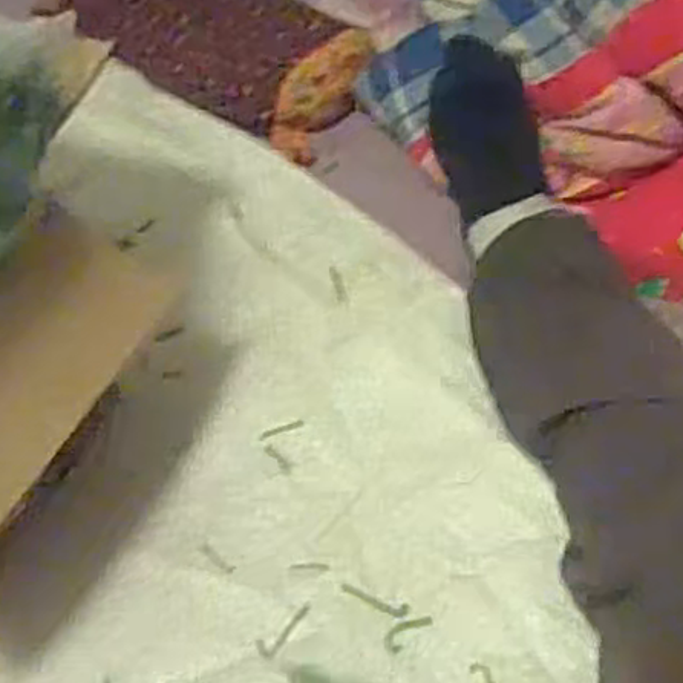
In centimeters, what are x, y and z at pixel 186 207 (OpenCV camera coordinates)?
(-11.7, -10.2, 80.2)

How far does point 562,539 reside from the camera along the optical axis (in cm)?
58.6

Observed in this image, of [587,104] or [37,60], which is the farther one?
[587,104]

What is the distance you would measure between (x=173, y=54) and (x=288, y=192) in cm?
18.5

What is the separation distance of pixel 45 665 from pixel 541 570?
28.1 cm

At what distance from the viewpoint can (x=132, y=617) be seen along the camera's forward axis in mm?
611

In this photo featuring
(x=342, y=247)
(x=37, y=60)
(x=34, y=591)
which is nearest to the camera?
(x=37, y=60)

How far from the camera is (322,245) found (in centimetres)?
76.1

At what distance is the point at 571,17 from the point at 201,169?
310mm

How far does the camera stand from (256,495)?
25.48 inches

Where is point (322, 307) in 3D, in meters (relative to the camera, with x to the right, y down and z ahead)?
(-0.013, -0.024, 0.727)

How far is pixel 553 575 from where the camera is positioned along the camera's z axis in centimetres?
58.2

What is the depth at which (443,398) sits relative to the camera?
26.03 inches

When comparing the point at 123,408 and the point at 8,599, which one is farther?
the point at 123,408

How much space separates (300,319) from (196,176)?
17.3cm

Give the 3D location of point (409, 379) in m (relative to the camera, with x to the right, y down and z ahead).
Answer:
(0.044, 0.024, 0.677)

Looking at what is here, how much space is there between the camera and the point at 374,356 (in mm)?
693

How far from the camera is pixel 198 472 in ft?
2.162

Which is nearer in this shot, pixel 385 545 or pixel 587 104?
pixel 385 545

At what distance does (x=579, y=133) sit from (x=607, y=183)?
1.60 inches

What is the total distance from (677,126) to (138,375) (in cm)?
39.8

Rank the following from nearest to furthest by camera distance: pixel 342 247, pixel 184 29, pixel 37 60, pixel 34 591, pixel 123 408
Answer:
1. pixel 37 60
2. pixel 34 591
3. pixel 123 408
4. pixel 342 247
5. pixel 184 29

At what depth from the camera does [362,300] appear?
2.368 feet
